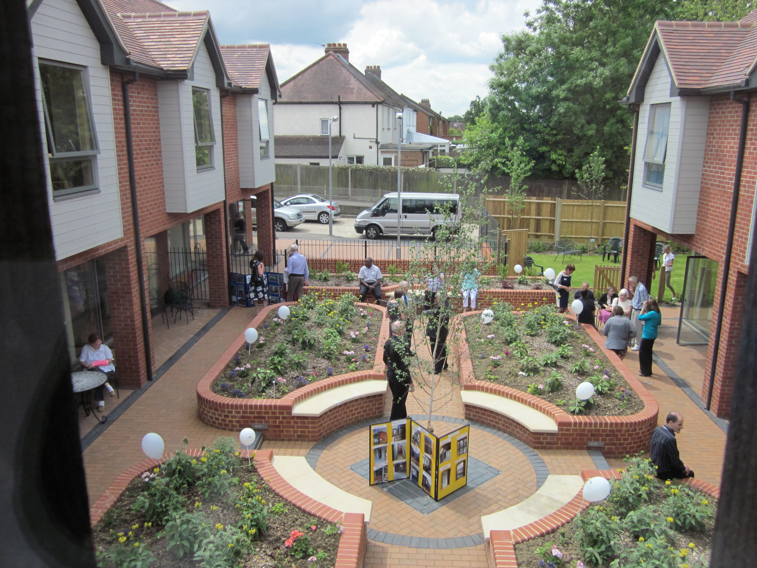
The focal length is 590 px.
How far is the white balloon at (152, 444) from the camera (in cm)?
623.8
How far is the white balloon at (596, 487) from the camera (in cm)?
587.9
